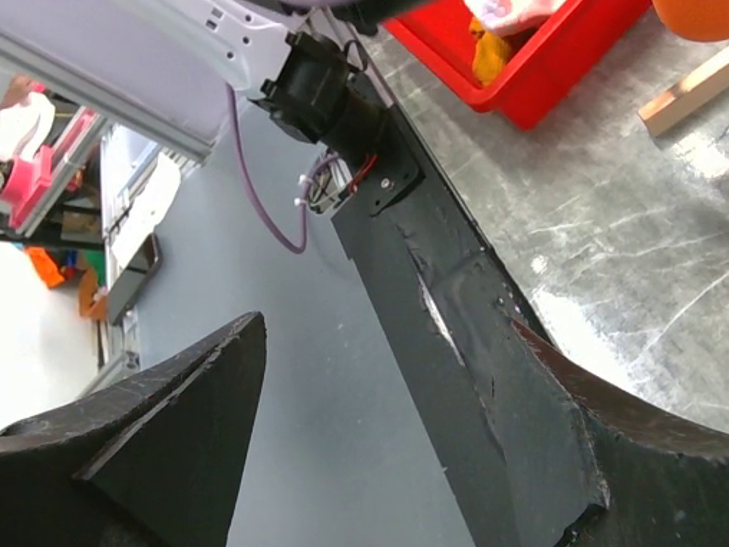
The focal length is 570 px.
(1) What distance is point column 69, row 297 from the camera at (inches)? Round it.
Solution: Around 107 in.
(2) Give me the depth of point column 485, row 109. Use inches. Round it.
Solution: Somewhere near 17 in.
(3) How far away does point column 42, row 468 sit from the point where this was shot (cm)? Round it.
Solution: 6 cm.
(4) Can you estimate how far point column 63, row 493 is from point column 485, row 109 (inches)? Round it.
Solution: Around 16 in.
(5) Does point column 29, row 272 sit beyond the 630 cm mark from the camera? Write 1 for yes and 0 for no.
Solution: 0
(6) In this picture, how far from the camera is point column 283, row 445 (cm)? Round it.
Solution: Estimated at 56 cm.
